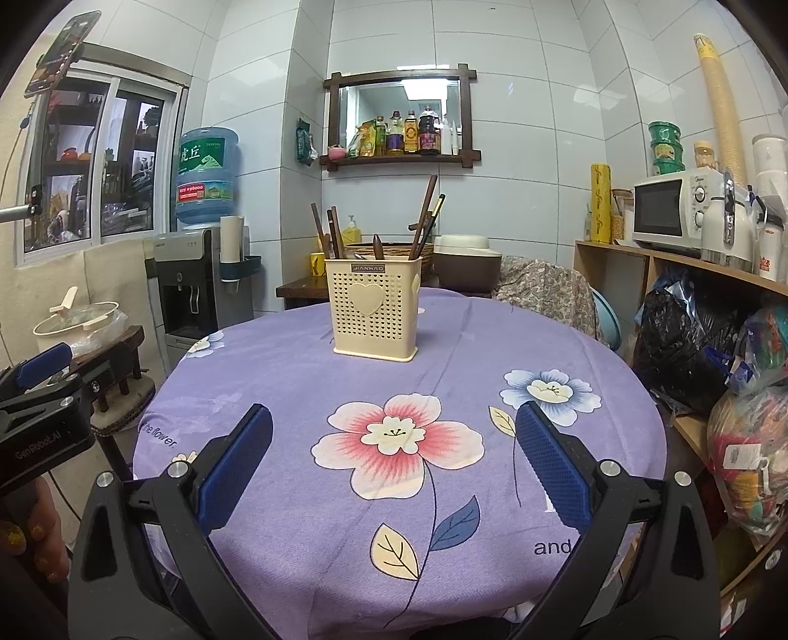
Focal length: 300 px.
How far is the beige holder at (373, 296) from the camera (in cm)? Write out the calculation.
Actual size ≈ 15.2 cm
Opposite edges: (369, 357), (373, 259)
Size in pixels = √((373 − 369)² + (357 − 259)²) = 98 px
Distance = focal length × actual size / size in pixels = 300 × 15.2 / 98 = 46.5 cm
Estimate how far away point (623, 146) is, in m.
0.920
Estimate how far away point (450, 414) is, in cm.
32.4
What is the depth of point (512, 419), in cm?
30.7
